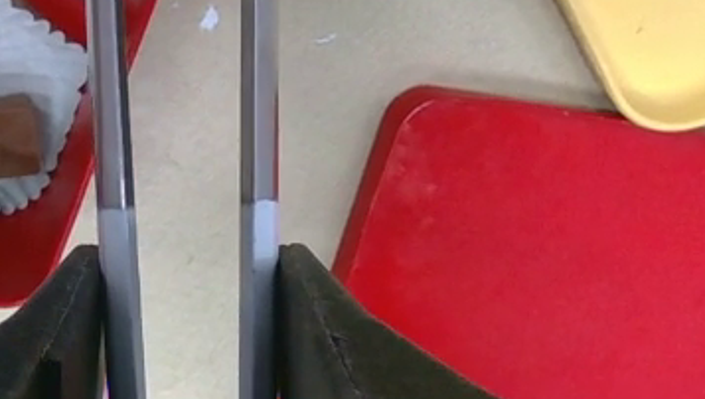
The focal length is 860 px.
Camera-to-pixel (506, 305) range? around 33.6 cm
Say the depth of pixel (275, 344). around 12.8 cm
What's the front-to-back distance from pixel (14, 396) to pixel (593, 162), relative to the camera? around 23.6 cm
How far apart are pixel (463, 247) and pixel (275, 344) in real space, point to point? around 19.2 cm
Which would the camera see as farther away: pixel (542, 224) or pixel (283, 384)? pixel (542, 224)
